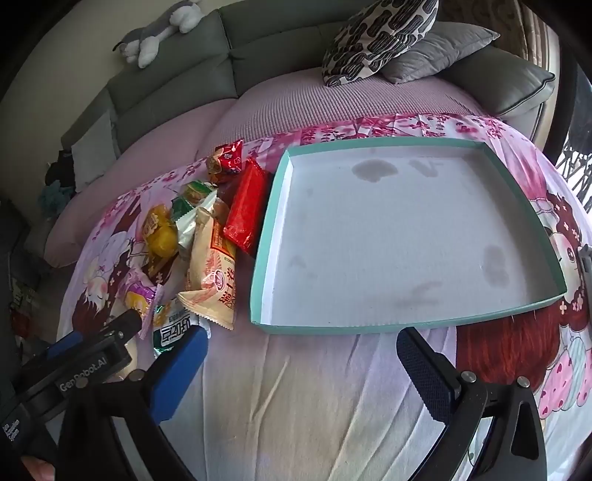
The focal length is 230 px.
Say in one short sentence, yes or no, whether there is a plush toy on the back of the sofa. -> Yes, a grey and white plush toy is lying there.
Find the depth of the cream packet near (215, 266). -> I'd estimate 181mm.
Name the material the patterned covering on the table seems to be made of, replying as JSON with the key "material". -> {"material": "fabric"}
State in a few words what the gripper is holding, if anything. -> Nothing, it's empty
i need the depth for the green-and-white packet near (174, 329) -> Its depth is about 185mm.
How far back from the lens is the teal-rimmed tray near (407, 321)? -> The depth is 161mm.
